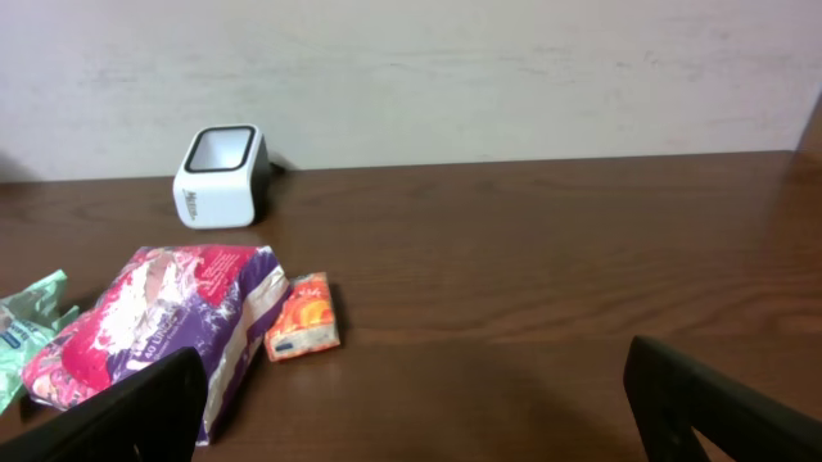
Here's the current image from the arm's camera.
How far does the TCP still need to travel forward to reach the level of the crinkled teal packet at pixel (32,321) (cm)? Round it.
That'd be 17 cm.
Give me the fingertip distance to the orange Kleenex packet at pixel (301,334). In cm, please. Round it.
That's about 22 cm.
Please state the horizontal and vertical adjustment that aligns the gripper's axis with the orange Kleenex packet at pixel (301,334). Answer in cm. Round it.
It's 8 cm to the left and 12 cm down.
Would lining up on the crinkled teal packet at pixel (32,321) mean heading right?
No.
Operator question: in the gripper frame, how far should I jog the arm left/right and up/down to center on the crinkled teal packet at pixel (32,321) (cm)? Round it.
The alignment correction needed for the crinkled teal packet at pixel (32,321) in the gripper frame is 27 cm to the left and 11 cm down.
